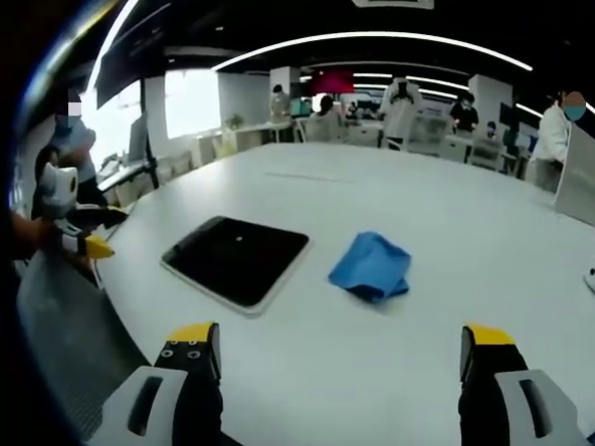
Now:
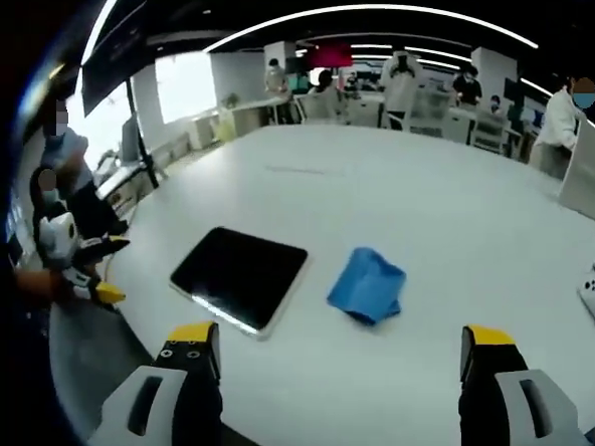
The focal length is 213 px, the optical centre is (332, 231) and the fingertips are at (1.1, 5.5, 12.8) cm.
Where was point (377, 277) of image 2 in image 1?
[382, 256]
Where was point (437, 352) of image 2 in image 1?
[443, 339]
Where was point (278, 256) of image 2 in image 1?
[278, 240]
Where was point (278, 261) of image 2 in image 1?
[278, 244]
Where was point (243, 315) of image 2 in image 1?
[236, 292]
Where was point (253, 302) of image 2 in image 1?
[248, 280]
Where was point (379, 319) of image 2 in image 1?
[385, 296]
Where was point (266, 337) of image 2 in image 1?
[260, 313]
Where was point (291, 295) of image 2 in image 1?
[291, 273]
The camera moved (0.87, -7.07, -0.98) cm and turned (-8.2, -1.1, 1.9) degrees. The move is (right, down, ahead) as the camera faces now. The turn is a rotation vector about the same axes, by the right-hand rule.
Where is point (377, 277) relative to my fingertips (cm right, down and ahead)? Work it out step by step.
Same point in image 1: (382, 256)
Lens distortion: small
Without the rotation = (382, 256) rotated by (8.2, 1.1, -1.9) degrees = (386, 224)
Shift in y = 224 - 277 = -53 px
Pixels from centre = 224 - 231 = -7 px
Depth = (focal length × move down - pixels from centre × move ahead) / shift = (213 × (-7.07) - (-7) × (-0.98)) / (-53) = (-1505.91 - 6.86) / (-53) = -1512.77 / (-53) = 28.5 cm
Right of the camera ≈ 6.3 cm
Down from the camera ≈ 6.4 cm
Offset = (right, down, depth) - fingertips = (6.3, 6.4, 28.5) - (1.1, 5.5, 12.8) = (5.2, 0.9, 15.7) cm
Would the fingertips close on that exact spot? no
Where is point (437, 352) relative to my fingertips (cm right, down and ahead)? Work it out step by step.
Same point in image 1: (443, 339)
Lens distortion: too large to triangulate
Estimated depth ≈ 20.8 cm
Right of the camera ≈ 13.0 cm
Down from the camera ≈ 14.9 cm
Offset = (right, down, depth) - fingertips = (13.0, 14.9, 20.8) - (1.1, 5.5, 12.8) = (11.9, 9.4, 8.0) cm
Would the fingertips close on that exact spot? no
